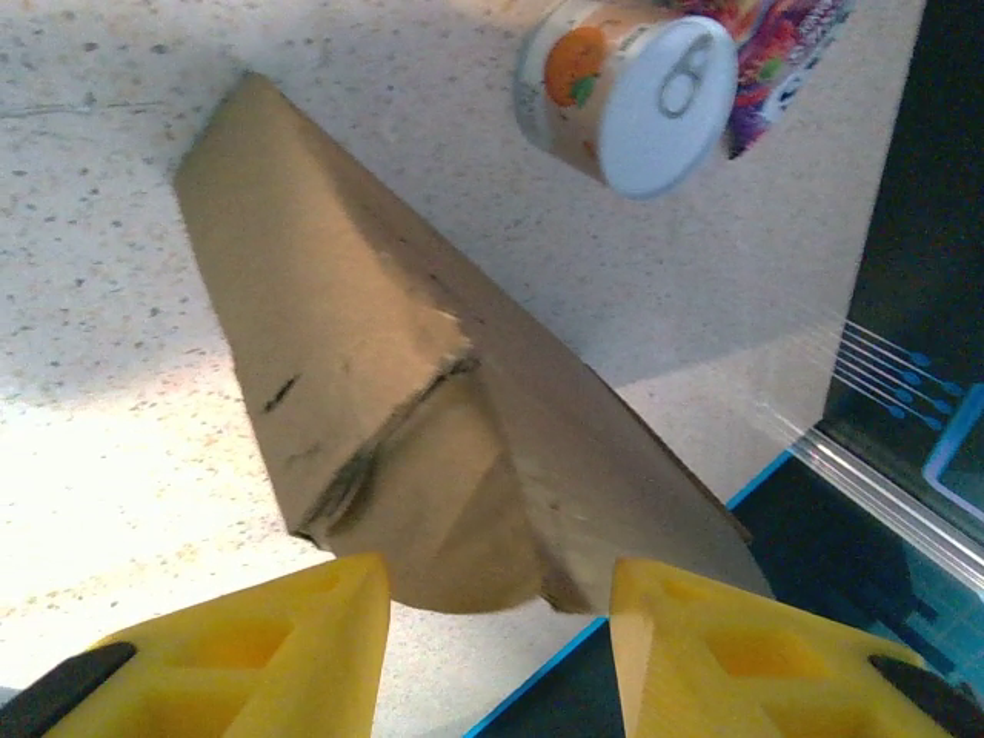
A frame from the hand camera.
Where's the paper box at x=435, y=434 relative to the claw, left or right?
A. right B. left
B.
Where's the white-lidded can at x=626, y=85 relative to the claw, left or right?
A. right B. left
A.
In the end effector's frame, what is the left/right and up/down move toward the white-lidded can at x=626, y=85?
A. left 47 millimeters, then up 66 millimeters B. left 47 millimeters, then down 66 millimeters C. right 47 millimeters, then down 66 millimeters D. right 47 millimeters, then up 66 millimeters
D.
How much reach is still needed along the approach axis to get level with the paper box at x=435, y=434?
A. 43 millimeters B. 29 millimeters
B.
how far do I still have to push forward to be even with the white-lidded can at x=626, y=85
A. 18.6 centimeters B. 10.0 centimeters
A.
